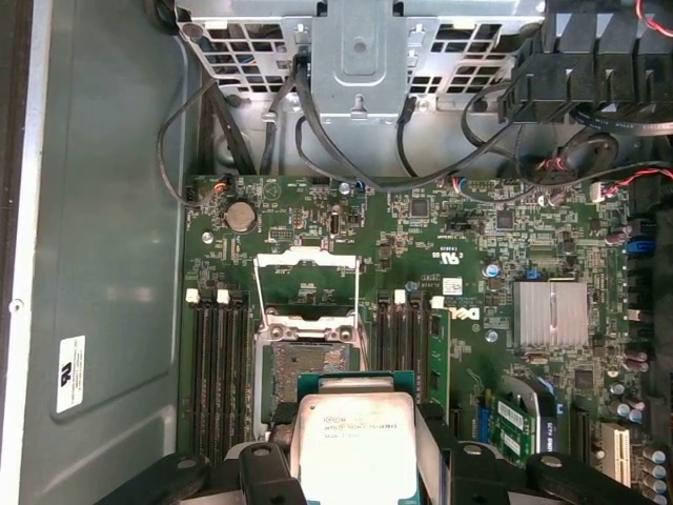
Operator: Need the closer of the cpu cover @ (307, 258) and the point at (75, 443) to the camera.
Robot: the point at (75, 443)
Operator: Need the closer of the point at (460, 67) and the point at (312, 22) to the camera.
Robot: the point at (312, 22)
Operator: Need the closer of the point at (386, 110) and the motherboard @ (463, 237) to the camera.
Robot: the point at (386, 110)
